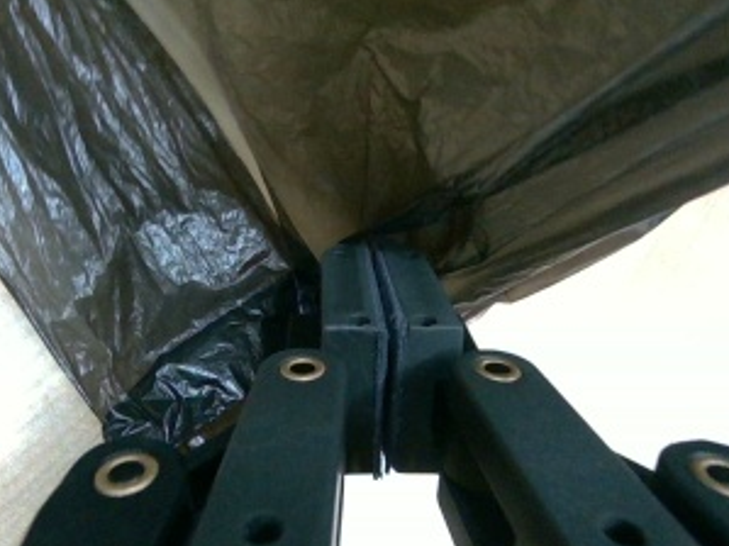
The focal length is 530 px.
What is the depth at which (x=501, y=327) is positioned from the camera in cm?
17.6

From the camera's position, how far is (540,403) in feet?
0.223

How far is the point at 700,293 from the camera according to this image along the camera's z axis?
21.9 cm

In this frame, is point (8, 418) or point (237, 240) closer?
point (8, 418)

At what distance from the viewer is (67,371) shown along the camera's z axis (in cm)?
11.1

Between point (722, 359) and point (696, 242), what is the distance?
0.168 ft

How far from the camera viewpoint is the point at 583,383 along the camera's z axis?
7.03 inches

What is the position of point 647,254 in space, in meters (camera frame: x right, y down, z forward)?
(0.110, -0.007, 0.217)

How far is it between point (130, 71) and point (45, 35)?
0.086ft

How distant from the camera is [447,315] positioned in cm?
8.3

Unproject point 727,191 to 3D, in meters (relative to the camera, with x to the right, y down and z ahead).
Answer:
(0.166, -0.038, 0.256)

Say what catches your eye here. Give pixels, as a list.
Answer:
- bag (413, 101)

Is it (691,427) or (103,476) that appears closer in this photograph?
(103,476)

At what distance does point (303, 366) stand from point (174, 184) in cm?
9.1

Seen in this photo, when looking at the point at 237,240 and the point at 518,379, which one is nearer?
the point at 518,379

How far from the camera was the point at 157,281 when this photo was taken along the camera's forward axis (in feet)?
0.414

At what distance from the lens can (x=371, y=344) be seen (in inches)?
3.14

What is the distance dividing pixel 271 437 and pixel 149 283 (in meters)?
0.079
